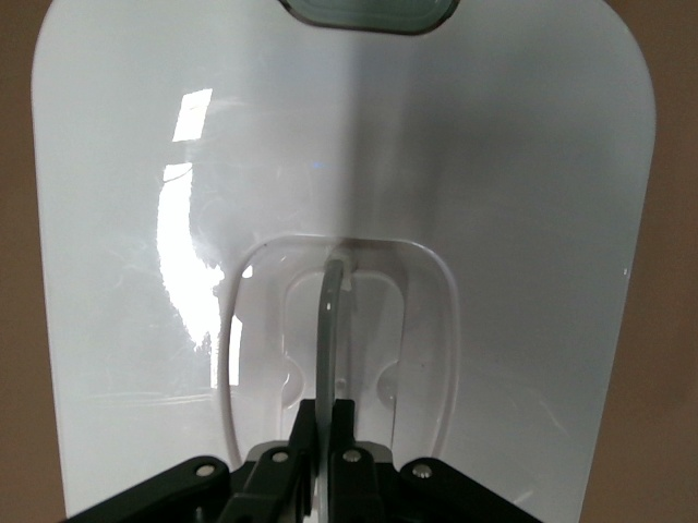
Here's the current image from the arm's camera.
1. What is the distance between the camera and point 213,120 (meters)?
0.180 meters
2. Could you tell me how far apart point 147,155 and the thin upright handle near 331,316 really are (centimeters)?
10.4 centimeters
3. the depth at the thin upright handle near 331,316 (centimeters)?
17.8 centimeters
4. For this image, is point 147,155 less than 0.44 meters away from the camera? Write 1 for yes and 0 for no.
1
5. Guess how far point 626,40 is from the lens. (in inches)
7.0 inches
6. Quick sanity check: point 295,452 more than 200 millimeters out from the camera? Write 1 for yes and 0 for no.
0
